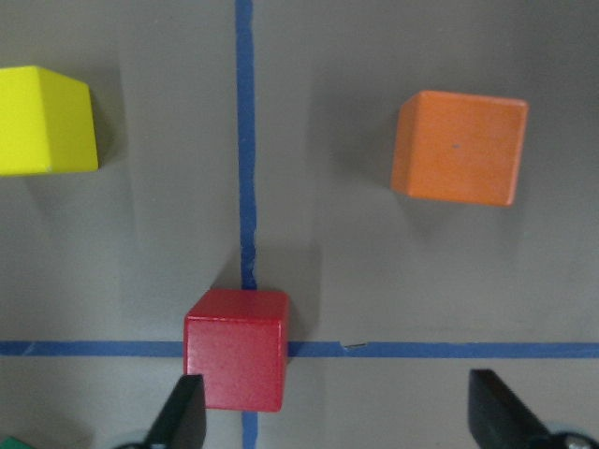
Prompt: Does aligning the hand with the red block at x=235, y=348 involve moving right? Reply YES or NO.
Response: NO

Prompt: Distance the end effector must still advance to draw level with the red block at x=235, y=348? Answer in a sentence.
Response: Along where the gripper points, the separation between its tips and the red block at x=235, y=348 is 5.3 cm.

